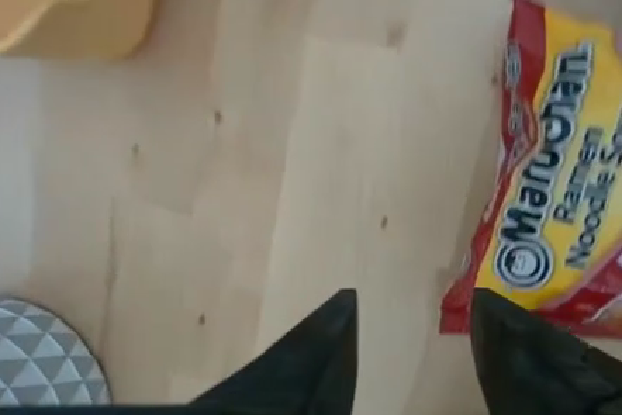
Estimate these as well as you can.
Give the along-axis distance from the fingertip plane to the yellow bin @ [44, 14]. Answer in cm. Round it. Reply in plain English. Projected onto the approach axis, the distance from the fingertips to the yellow bin comes to 8 centimeters.
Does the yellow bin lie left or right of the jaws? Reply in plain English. Relative to my fingers, the yellow bin is on my left.
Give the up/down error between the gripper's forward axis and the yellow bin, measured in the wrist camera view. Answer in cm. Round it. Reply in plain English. In the end effector frame, the vertical misalignment between the approach axis and the yellow bin is 7 centimeters up.
